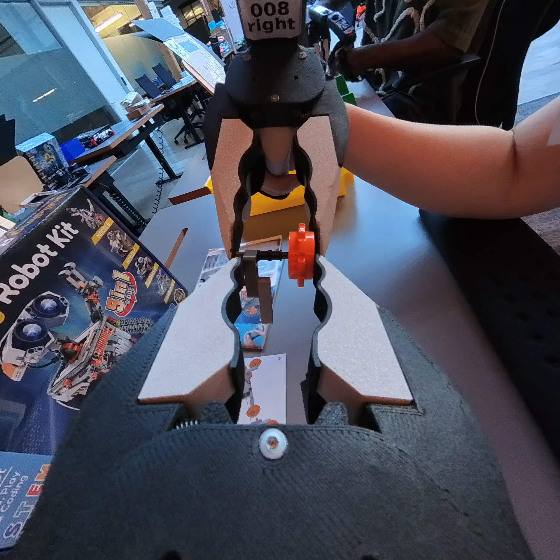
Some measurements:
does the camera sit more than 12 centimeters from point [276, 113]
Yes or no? Yes
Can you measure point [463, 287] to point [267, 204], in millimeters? 381 millimeters
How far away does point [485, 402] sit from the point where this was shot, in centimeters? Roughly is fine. 21 centimeters
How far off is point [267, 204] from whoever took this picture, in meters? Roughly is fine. 0.51 meters
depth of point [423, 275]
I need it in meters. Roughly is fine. 0.31 meters
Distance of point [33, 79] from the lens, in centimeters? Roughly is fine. 367 centimeters
